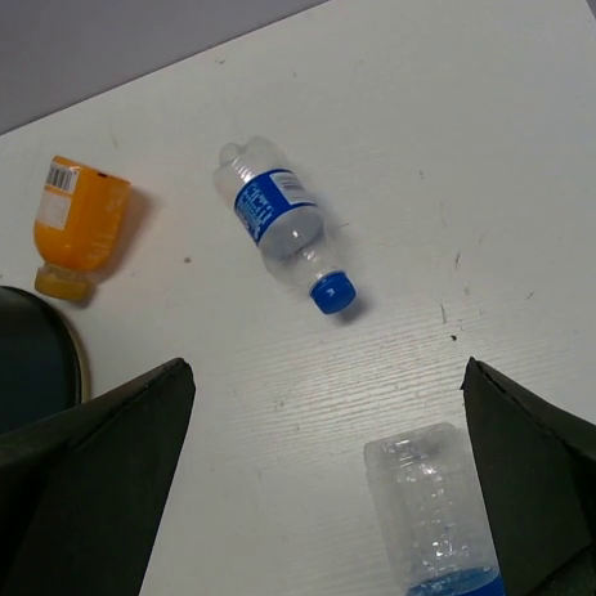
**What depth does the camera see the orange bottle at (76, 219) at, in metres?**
0.414 m

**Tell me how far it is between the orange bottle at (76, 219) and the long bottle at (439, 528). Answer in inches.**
14.6 in

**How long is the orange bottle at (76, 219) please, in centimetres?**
11.7 cm

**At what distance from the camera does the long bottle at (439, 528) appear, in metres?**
0.340 m

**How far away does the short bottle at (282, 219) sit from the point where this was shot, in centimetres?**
36.8 cm

